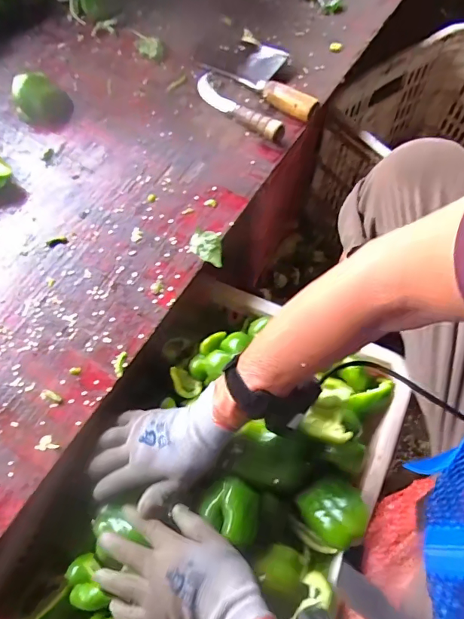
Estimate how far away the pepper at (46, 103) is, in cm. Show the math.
Opposite edges: (12, 100), (71, 100)
Actual size across the view ≈ 9.0 cm
Size in the image = 71 − 12 = 59 px
Focal length ≈ 430 px
Depth = focal length × actual size / size in the image = 430 × 9.0 / 59 = 65.6 cm
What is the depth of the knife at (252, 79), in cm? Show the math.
Opposite edges: (200, 61), (305, 122)
Actual size across the view ≈ 18.3 cm
Size in the image = √((305 − 200)² + (122 − 61)²) = 121 px
Depth = focal length × actual size / size in the image = 430 × 18.3 / 121 = 65.0 cm
